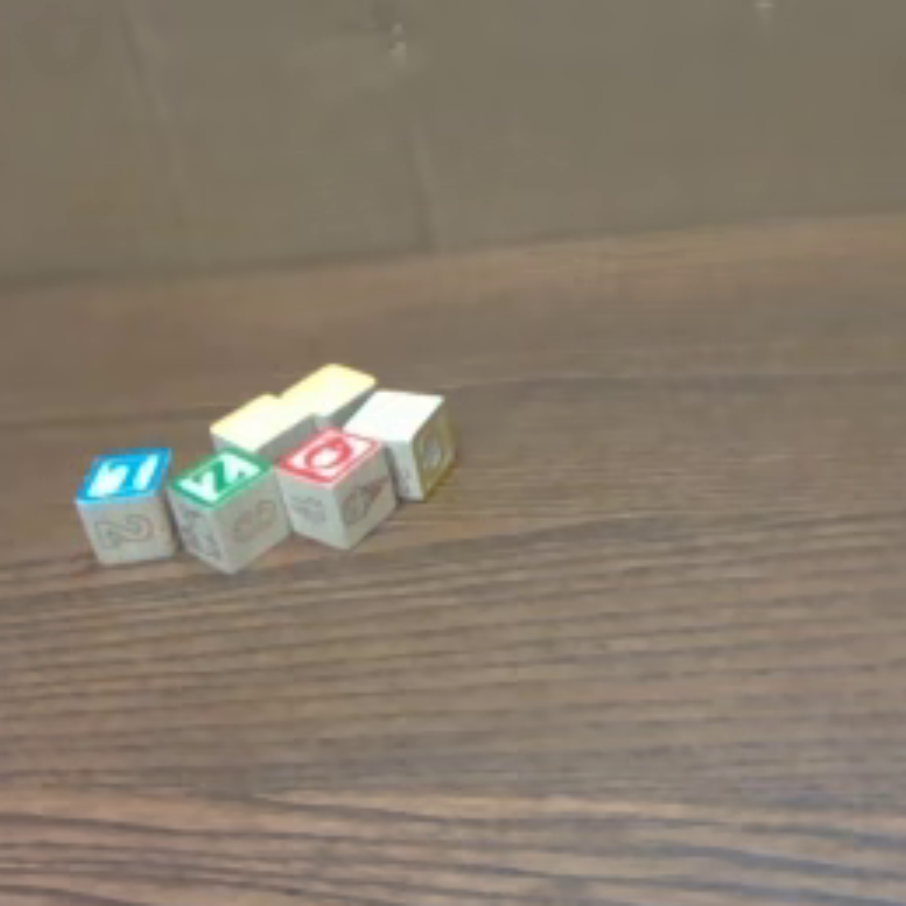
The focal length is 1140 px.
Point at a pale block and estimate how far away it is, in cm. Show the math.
Location: (404, 421)
Edges: (378, 391), (443, 478)
Span in pixels = sqrt((443 - 378)^2 + (478 - 391)^2) = 109 px
Physical span ≈ 4.3 cm
Depth = focal length * physical span / span in pixels = 1140 * 4.3 / 109 = 45.0 cm
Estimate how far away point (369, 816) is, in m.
0.309
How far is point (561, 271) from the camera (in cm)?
60.3
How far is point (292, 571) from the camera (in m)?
0.411
